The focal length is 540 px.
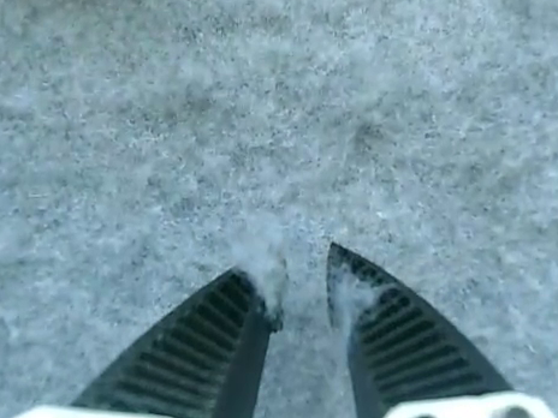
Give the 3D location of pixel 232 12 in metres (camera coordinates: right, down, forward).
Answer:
(-0.012, -0.051, 0.140)

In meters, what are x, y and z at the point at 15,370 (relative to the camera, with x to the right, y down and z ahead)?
(-0.068, 0.042, 0.147)

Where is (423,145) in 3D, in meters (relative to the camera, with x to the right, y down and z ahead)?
(0.036, -0.015, 0.131)

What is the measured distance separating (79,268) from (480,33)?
0.386ft

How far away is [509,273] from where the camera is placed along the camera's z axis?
5.00 inches

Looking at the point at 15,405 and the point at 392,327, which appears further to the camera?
the point at 15,405

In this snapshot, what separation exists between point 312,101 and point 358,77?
1.3 centimetres

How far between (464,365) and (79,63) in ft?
0.40

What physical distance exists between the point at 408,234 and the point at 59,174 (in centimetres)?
9.2

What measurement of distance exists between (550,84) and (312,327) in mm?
82

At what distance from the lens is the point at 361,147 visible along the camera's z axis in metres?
0.13

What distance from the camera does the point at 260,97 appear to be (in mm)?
138

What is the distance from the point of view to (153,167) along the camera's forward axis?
0.468 ft

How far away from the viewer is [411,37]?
132 millimetres

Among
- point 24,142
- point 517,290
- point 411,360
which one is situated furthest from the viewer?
point 24,142

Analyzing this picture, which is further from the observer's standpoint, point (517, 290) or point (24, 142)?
point (24, 142)

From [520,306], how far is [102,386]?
0.09m

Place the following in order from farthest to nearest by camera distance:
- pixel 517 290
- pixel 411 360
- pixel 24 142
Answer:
pixel 24 142
pixel 517 290
pixel 411 360

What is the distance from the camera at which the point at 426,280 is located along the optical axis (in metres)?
0.13

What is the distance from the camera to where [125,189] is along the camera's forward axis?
5.66 inches

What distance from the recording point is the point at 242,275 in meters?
0.12

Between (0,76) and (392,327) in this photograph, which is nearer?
(392,327)

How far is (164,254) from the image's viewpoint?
0.14 meters
